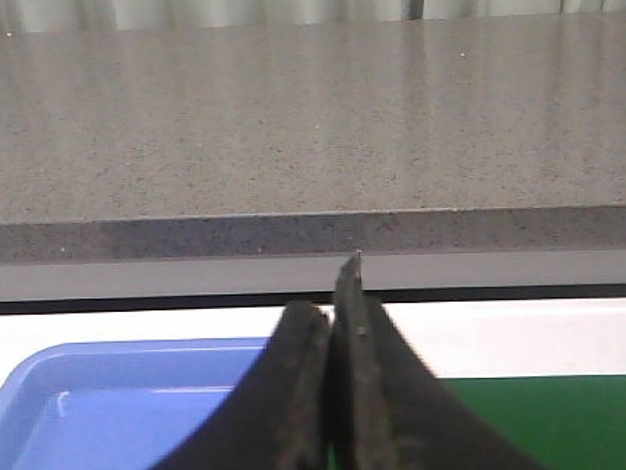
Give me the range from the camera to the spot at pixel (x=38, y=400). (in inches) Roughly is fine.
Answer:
~21 in.
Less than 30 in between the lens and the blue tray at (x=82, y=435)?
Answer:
Yes.
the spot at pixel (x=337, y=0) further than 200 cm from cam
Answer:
No.
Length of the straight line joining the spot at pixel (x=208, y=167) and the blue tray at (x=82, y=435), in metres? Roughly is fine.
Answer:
~0.26 m.
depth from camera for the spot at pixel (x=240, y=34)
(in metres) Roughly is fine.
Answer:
~1.08 m.
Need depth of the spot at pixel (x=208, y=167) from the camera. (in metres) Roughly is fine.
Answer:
~0.67 m.
